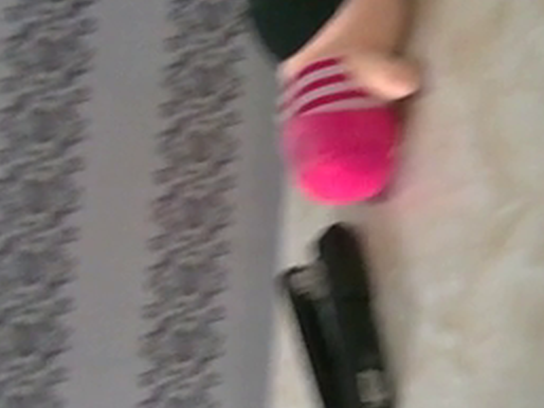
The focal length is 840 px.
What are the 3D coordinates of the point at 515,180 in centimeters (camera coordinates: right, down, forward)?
(12.1, -1.2, 40.4)

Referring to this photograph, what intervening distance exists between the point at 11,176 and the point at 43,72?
0.09 m

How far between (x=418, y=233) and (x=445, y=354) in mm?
80

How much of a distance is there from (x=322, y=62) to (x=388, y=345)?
0.18 metres

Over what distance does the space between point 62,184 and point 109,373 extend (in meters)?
0.17

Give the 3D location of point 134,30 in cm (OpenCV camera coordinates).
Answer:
(-11.8, -15.1, 76.4)

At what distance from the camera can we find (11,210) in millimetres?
721

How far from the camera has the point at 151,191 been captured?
0.76 meters

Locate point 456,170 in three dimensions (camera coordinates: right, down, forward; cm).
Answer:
(10.3, -1.9, 46.0)

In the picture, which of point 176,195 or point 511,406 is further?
point 176,195

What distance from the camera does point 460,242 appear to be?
1.466ft

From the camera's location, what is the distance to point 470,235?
0.44 metres

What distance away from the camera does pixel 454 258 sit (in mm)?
452

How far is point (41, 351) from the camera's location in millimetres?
718

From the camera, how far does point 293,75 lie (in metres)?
0.54

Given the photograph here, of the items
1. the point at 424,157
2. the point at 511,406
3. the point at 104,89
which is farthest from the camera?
the point at 104,89

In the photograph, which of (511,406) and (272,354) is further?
(272,354)

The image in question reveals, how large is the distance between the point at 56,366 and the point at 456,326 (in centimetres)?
40.2

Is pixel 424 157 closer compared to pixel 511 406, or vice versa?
pixel 511 406

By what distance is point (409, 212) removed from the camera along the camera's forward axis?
509 mm

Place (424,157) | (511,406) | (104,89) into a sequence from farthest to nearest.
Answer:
(104,89) > (424,157) > (511,406)

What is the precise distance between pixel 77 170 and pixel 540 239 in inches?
18.33

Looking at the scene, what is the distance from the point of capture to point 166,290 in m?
0.76
